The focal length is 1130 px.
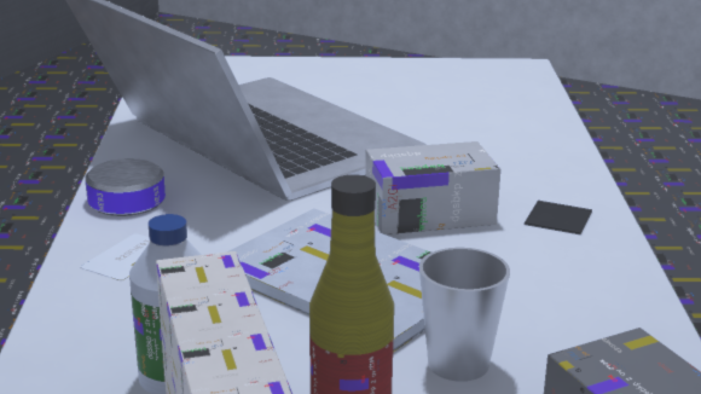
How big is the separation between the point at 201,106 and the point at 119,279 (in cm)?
25.4

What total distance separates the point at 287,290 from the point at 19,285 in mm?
1959

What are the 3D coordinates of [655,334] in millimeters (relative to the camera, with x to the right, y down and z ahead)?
(278, 125, 1017)

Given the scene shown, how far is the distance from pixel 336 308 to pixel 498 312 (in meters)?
0.209

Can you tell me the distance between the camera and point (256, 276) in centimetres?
107.9

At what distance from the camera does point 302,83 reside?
1.622m

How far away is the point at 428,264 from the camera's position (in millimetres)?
950

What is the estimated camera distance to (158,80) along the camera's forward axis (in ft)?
4.307

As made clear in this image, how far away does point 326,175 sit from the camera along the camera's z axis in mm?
1301

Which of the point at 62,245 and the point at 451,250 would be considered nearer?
the point at 451,250

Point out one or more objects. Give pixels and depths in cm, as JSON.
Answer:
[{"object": "cup", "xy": [462, 311], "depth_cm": 90.7}, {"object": "bottle", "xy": [351, 346], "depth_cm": 77.1}]

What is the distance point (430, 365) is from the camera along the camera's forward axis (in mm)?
959

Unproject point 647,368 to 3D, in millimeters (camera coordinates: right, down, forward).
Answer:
(229, 132, 859)

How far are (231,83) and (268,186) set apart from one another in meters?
0.163

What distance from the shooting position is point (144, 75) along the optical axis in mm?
1340

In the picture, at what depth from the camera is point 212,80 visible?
118.6 centimetres

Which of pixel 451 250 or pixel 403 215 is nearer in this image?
pixel 451 250
